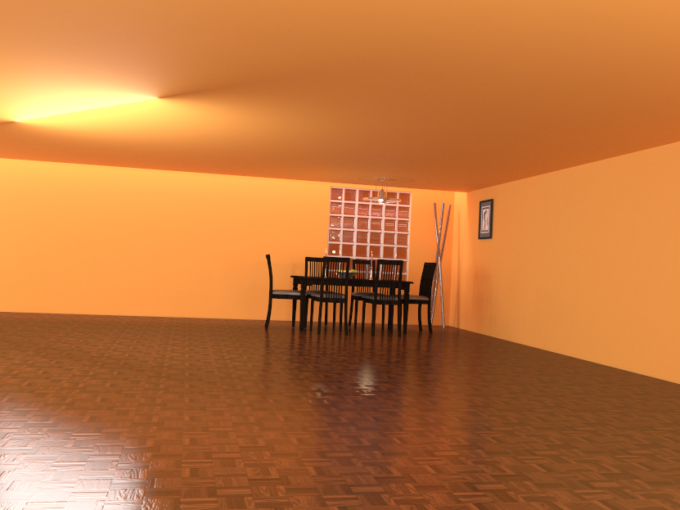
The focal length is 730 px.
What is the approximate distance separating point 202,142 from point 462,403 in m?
3.44

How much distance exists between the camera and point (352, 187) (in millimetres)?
9247

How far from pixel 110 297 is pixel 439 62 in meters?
6.22

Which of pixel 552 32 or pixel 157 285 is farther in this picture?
pixel 157 285

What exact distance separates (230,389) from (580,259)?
3.68 metres

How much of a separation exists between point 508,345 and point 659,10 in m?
4.90

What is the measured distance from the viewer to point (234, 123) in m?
5.31

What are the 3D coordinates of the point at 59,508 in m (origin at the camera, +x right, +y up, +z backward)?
(-0.77, -0.70, -2.03)

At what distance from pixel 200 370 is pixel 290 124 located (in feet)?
6.08

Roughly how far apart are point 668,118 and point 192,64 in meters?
2.88

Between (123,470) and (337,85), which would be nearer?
(123,470)

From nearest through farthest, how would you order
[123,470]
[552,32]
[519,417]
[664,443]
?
[123,470] → [552,32] → [664,443] → [519,417]

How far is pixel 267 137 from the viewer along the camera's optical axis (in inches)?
231

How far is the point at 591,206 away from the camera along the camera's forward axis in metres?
6.26

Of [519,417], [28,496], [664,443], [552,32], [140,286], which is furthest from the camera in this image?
[140,286]

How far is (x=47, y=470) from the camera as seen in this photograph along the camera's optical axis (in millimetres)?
2376

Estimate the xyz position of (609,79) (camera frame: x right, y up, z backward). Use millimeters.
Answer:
(1368, 890, -3645)

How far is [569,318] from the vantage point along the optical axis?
21.4 ft

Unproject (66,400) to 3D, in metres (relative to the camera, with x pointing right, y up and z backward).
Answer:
(-1.30, -0.69, -3.51)

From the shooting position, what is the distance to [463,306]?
905 cm

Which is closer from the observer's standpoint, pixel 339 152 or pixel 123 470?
pixel 123 470

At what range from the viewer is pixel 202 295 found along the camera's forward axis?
886 cm

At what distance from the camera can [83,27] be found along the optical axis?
323 centimetres
